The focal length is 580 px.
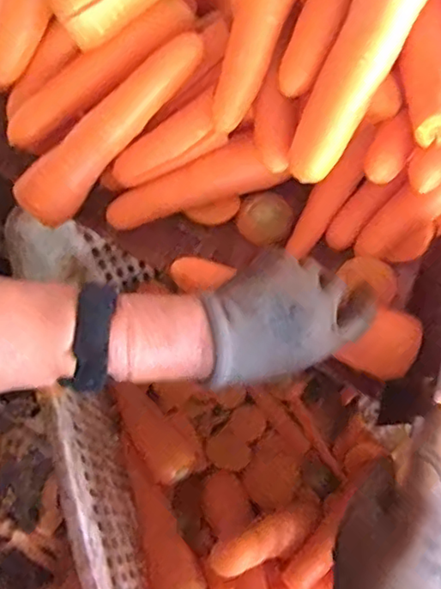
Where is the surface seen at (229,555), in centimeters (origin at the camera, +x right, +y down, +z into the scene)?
(0.9, 24.8, 56.3)

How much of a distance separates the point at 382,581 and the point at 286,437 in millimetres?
439

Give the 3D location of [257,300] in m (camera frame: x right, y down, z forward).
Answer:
(0.027, 0.004, 0.423)

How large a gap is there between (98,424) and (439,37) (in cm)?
53.1

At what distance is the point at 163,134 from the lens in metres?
0.52

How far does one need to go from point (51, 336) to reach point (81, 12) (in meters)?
0.27

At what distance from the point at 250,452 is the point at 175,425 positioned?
104 millimetres

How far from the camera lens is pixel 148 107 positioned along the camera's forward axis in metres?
0.51

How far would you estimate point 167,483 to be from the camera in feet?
2.31

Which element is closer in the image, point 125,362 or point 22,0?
point 125,362

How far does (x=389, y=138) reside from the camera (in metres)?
0.47

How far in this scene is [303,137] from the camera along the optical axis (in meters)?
0.45

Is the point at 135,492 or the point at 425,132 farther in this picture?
the point at 135,492

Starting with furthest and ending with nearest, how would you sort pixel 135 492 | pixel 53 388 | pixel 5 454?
pixel 5 454
pixel 135 492
pixel 53 388

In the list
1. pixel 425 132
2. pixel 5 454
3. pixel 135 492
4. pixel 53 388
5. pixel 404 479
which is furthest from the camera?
pixel 5 454

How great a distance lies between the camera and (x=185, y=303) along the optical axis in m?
0.42

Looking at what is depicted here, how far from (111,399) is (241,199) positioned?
1.281 ft

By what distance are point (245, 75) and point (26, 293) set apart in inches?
9.57

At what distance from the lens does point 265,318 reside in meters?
0.42

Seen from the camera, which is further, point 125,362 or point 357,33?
point 357,33

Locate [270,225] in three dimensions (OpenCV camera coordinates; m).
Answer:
(0.047, -0.064, 0.538)

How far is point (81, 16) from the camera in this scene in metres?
0.47

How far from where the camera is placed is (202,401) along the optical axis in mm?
796
